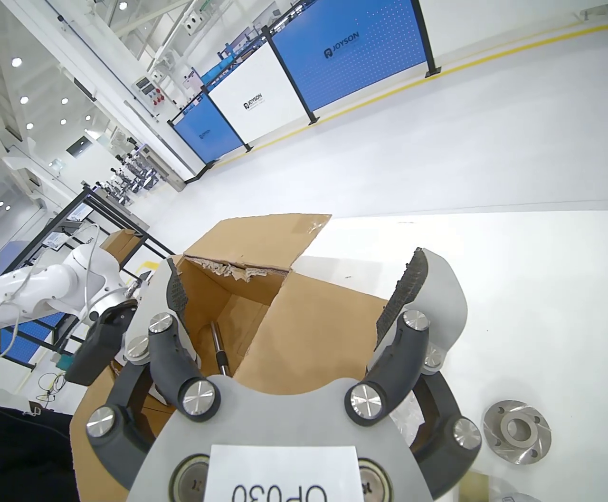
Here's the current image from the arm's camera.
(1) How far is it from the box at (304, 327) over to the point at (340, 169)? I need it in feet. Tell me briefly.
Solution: About 6.1 ft apart.
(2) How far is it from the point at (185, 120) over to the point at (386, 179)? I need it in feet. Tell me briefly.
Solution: About 12.6 ft apart.
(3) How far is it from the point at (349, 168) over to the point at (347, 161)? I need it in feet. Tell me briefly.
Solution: About 0.4 ft apart.
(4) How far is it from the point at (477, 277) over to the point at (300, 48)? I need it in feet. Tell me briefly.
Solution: About 10.0 ft apart.
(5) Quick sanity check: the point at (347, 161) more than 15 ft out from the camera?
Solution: nope
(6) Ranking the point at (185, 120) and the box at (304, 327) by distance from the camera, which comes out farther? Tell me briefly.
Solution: That would be the point at (185, 120).
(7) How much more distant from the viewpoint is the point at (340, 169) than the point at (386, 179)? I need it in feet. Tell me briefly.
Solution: Around 1.3 ft deeper.
